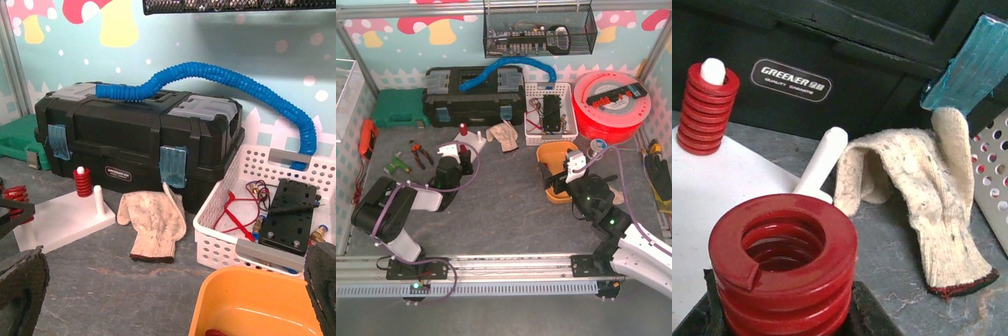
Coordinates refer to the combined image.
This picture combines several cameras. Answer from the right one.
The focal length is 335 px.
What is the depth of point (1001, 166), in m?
0.30
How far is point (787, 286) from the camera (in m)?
0.06
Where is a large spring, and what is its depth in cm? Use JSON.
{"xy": [782, 255], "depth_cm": 8.8}
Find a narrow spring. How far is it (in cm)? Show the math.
Pixel: (707, 108)
Endpoints: (682, 103), (731, 112)
Size in pixels = √((731 − 682)² + (112 − 103)²) = 50 px
Real size ≈ 3.0 cm
Distance from the camera = focal length × real size / size in pixels = 335 × 3.0 / 50 = 20.1 cm
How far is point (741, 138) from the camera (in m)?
0.27
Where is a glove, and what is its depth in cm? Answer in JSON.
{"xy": [923, 204], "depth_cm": 22.8}
